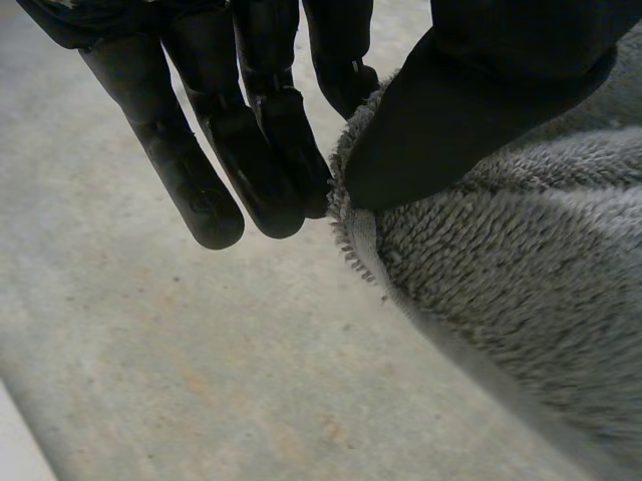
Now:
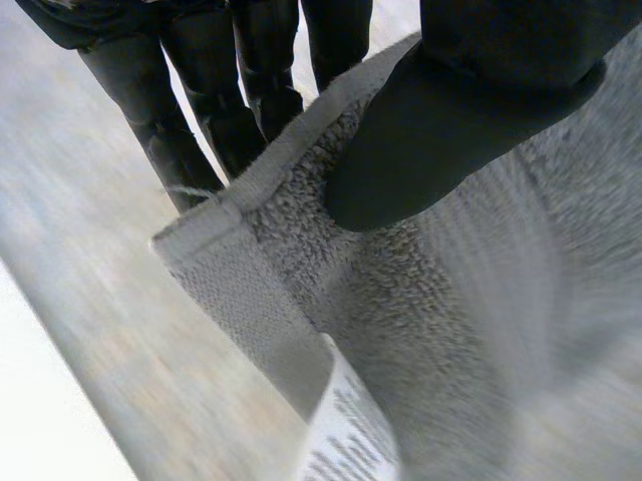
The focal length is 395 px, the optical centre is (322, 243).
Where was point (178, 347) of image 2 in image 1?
[162, 436]
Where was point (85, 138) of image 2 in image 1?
[70, 221]
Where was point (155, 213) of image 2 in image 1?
[138, 294]
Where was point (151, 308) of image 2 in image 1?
[135, 395]
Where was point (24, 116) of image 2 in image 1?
[12, 203]
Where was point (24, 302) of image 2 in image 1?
[7, 396]
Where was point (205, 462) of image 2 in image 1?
out of view
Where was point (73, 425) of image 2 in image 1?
out of view
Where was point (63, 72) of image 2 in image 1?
[49, 157]
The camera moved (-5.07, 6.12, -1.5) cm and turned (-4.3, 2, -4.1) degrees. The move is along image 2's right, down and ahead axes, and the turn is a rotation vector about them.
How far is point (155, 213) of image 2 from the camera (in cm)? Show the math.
Match in image 1: (138, 294)
Lens distortion: small
With the camera's turn undone = (138, 294) rotated by (4.3, -2, 4.1) degrees = (120, 251)
Parallax in y = 251 - 213 = 38 px
Pixels from centre = 251 - 243 = 8 px
Depth = (focal length * move down - pixels from centre * move ahead) / parallax = (395 * 6.12 - 8 * (-1.5)) / 38 = (2417.4 - (-12)) / 38 = 2429.4 / 38 = 63.9 cm
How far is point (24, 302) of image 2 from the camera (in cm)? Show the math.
Match in image 1: (7, 396)
Lens distortion: small
With the camera's turn undone = (7, 396) rotated by (4.3, -2, 4.1) degrees = (-17, 344)
Parallax in y = 344 - 302 = 42 px
Pixels from centre = 344 - 243 = 101 px
Depth = (focal length * move down - pixels from centre * move ahead) / parallax = (395 * 6.12 - 101 * (-1.5)) / 42 = (2417.4 - (-151.5)) / 42 = 2568.9 / 42 = 61.2 cm
